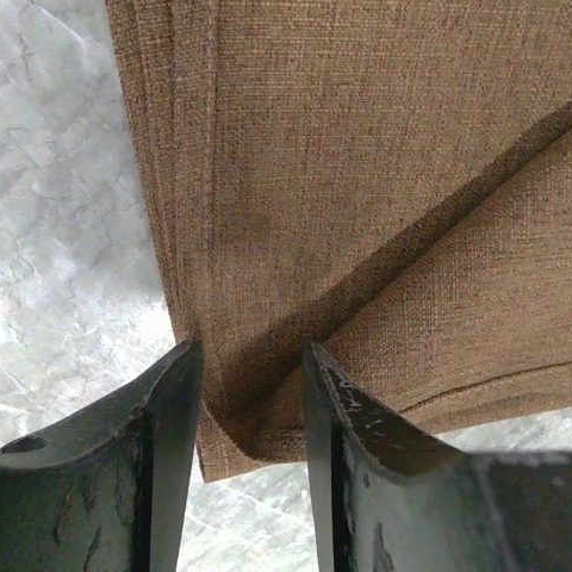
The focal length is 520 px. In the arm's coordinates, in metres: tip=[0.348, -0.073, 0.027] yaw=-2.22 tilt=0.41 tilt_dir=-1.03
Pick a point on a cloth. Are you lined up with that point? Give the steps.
Cloth: at (460, 179)
Spot straight below the gripper: (245, 325)
Error right in the picture ≈ 0.063 m
Error up in the picture ≈ 0.045 m
Picture right, in the arm's axes = (cos(yaw), sin(yaw)) = (cos(-2.22), sin(-2.22)) = (-0.605, -0.797)
Picture up, in the arm's axes = (-sin(yaw), cos(yaw)) = (0.797, -0.605)
Move = error right × picture right + error up × picture up = 0.063 × (-0.605, -0.797) + 0.045 × (0.797, -0.605) = (-0.002, -0.077) m
Goal = tip + move = (0.348, -0.073) + (-0.002, -0.077) = (0.346, -0.150) m
Length of the move = √((-0.002)² + (-0.077)²) = 0.077 m
Lined up (within 0.02 m)? 0.077 ≥ 0.02, so no
